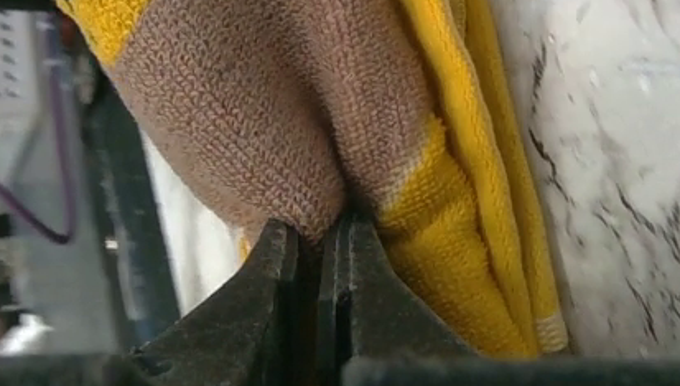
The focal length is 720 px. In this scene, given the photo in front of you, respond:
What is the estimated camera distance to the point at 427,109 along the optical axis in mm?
137

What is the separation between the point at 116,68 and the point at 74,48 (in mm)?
346

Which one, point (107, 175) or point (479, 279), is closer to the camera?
point (479, 279)

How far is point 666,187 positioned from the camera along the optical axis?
117mm

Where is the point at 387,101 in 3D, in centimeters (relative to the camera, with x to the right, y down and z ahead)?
(0.9, -1.7, 13.3)

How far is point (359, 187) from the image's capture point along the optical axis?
0.451 ft

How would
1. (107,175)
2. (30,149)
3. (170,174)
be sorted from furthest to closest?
1. (30,149)
2. (107,175)
3. (170,174)

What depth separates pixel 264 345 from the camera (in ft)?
0.271

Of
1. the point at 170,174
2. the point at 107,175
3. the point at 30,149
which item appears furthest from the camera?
the point at 30,149

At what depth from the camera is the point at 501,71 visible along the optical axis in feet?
0.470

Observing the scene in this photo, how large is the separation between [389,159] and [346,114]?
0.038 ft

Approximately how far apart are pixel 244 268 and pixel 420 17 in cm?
6.1

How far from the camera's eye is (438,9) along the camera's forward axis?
0.440ft

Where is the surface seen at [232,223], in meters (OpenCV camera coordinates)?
(-0.021, 0.006, 0.141)

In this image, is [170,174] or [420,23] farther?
[170,174]

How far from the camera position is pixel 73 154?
515mm

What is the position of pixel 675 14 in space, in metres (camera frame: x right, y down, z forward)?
(0.054, -0.029, 0.111)

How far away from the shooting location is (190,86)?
0.428ft

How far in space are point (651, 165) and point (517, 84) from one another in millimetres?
34

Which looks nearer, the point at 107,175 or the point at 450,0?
the point at 450,0

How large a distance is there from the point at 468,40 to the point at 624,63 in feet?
0.114

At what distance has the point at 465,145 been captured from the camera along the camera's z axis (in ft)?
0.448

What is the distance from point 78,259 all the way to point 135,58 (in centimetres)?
43.5
